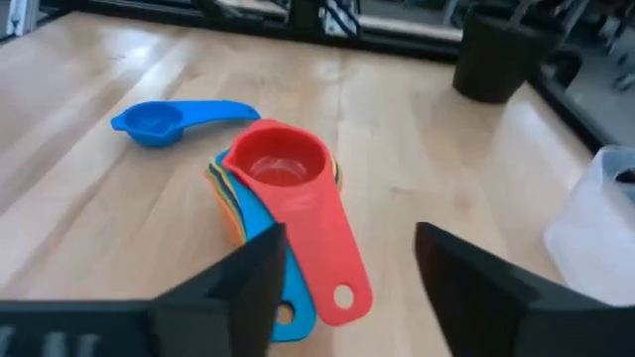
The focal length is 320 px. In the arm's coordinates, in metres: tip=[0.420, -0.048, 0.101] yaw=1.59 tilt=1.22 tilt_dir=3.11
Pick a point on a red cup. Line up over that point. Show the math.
Red cup: pixel (278, 164)
Going straight down, the gripper lands at: (330, 303)
Error right in the picture ≈ -0.031 m
Error up in the picture ≈ 0.094 m
Picture right, in the arm's axes = (cos(yaw), sin(yaw)) = (cos(1.59), sin(1.59)) = (-0.019, 1.000)
Picture up, in the arm's axes = (-sin(yaw), cos(yaw)) = (-1.000, -0.019)
Move = error right × picture right + error up × picture up = -0.031 × (-0.019, 1.000) + 0.094 × (-1.000, -0.019) = (-0.093, -0.033) m
Goal = tip + move = (0.420, -0.048) + (-0.093, -0.033) = (0.327, -0.081) m
Distance to move = √((-0.093)² + (-0.033)²) = 0.099 m
Lined up to begin with (within 0.02 m)? 0.099 ≥ 0.02, so no
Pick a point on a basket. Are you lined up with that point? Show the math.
Basket: pixel (595, 218)
Going straight down, the gripper lands at: (330, 303)
Error right in the picture ≈ 0.190 m
Error up in the picture ≈ 0.079 m
Picture right, in the arm's axes = (cos(yaw), sin(yaw)) = (cos(1.59), sin(1.59)) = (-0.019, 1.000)
Picture up, in the arm's axes = (-sin(yaw), cos(yaw)) = (-1.000, -0.019)
Move = error right × picture right + error up × picture up = 0.190 × (-0.019, 1.000) + 0.079 × (-1.000, -0.019) = (-0.083, 0.188) m
Goal = tip + move = (0.420, -0.048) + (-0.083, 0.188) = (0.337, 0.140) m
Distance to move = √((-0.083)² + 0.188²) = 0.206 m
Lined up (within 0.02 m)? 0.206 ≥ 0.02, so no
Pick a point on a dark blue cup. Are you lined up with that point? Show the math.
Dark blue cup: pixel (179, 119)
Going straight down, the gripper lands at: (330, 303)
Error right in the picture ≈ -0.128 m
Error up in the picture ≈ 0.187 m
Picture right, in the arm's axes = (cos(yaw), sin(yaw)) = (cos(1.59), sin(1.59)) = (-0.019, 1.000)
Picture up, in the arm's axes = (-sin(yaw), cos(yaw)) = (-1.000, -0.019)
Move = error right × picture right + error up × picture up = -0.128 × (-0.019, 1.000) + 0.187 × (-1.000, -0.019) = (-0.185, -0.132) m
Goal = tip + move = (0.420, -0.048) + (-0.185, -0.132) = (0.235, -0.180) m
Distance to move = √((-0.185)² + (-0.132)²) = 0.227 m
Lined up (within 0.02 m)? 0.227 ≥ 0.02, so no
